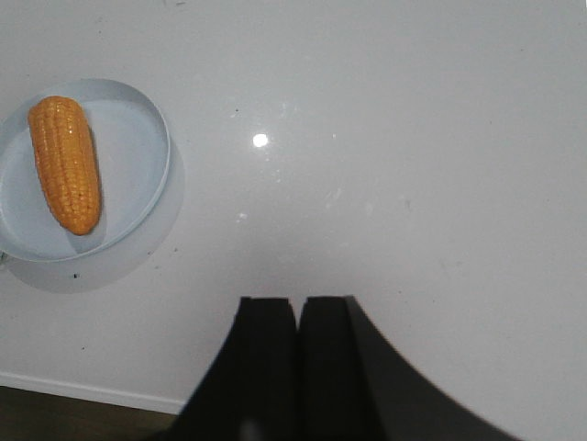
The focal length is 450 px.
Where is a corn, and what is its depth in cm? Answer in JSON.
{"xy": [60, 130], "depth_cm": 39.6}
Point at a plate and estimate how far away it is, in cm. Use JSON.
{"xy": [127, 124], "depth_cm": 44.0}
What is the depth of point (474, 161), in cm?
38.5
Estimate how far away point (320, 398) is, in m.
0.079
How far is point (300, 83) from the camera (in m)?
0.436
